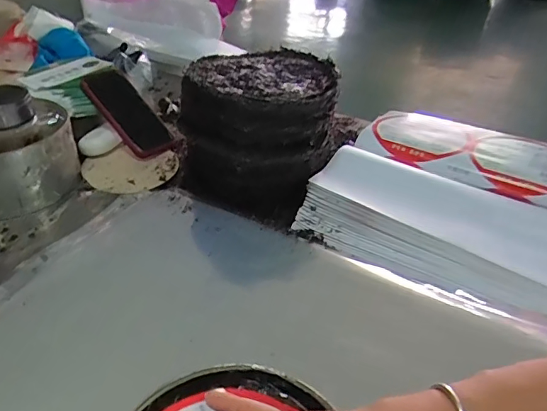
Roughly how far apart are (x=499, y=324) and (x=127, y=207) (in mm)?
471

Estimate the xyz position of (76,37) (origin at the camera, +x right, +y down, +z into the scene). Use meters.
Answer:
(-0.407, -0.347, 0.971)

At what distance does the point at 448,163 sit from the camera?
2.213 ft

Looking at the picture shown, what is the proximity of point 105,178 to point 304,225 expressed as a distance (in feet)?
1.015

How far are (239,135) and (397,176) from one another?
0.751 feet

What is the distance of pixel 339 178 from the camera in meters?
0.642

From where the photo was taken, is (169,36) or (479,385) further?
(169,36)

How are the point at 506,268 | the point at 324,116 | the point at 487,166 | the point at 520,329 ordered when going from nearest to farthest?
the point at 520,329
the point at 506,268
the point at 324,116
the point at 487,166

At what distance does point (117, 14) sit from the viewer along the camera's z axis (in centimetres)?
143.8

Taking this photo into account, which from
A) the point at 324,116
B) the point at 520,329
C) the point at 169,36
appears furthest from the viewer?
the point at 169,36

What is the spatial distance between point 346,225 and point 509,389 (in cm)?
30.5

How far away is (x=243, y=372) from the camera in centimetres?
38.9

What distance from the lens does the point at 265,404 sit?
365 mm

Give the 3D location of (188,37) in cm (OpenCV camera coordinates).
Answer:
(-25.3, -50.4, 140.8)

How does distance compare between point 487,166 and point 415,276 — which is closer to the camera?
point 415,276

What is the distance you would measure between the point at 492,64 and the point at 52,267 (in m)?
2.337

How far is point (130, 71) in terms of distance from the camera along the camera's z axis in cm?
99.1

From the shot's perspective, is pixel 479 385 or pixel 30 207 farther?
pixel 30 207

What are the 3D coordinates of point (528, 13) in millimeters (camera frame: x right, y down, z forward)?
(1085, -820, 2004)

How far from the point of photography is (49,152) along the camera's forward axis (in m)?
0.643

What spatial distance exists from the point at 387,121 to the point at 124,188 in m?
0.428

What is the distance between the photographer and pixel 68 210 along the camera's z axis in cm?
64.4

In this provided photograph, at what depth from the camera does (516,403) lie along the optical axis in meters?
0.313
